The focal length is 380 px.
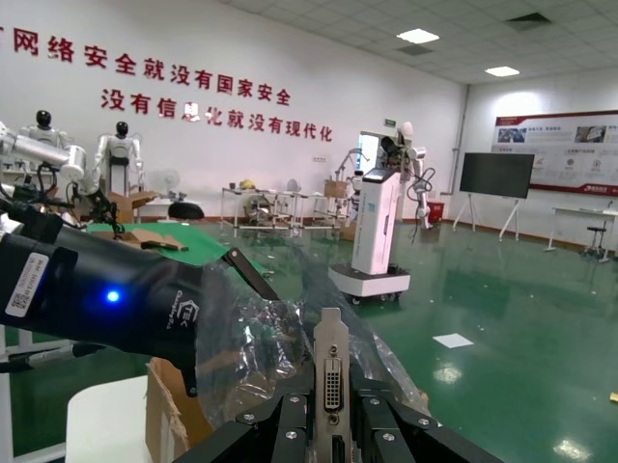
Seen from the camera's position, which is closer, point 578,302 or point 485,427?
point 485,427

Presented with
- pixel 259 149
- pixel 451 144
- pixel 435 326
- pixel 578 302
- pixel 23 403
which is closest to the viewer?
pixel 23 403

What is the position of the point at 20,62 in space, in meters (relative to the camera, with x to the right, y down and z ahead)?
(-3.747, -2.221, 4.831)

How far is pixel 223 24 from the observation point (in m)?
5.817

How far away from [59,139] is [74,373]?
12.728 ft

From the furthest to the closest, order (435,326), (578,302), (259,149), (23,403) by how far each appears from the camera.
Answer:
1. (259,149)
2. (578,302)
3. (435,326)
4. (23,403)

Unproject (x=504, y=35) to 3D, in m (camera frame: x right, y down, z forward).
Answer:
(3.062, -3.151, 5.922)

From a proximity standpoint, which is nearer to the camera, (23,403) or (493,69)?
(23,403)

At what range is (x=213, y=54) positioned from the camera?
5.831m

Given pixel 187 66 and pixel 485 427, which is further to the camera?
pixel 187 66

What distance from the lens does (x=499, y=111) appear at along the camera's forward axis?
298.38 inches

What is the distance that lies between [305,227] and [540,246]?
14.774 feet

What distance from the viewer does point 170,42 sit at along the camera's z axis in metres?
5.544

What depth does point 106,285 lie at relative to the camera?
24.6 centimetres

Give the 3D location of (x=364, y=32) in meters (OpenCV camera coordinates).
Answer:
(0.899, -3.394, 6.315)

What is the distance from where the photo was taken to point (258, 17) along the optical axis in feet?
19.802

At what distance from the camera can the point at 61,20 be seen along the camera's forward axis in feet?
16.195

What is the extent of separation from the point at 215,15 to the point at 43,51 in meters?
2.407

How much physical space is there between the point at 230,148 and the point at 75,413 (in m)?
5.873

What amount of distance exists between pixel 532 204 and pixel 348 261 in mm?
4406

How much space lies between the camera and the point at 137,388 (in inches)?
28.90

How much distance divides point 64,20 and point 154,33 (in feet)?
3.623

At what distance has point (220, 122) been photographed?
6.056m
